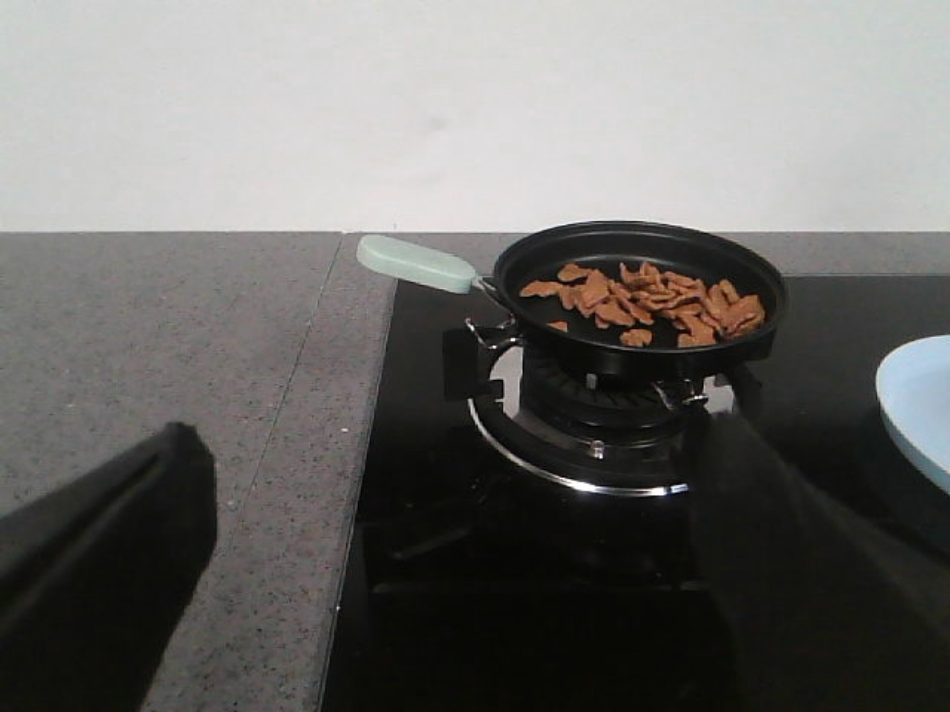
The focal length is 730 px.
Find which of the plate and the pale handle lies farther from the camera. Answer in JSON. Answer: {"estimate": "plate"}
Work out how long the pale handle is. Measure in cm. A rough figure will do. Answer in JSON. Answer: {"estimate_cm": 6}
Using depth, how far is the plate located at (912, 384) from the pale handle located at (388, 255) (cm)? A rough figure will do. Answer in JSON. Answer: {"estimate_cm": 33}
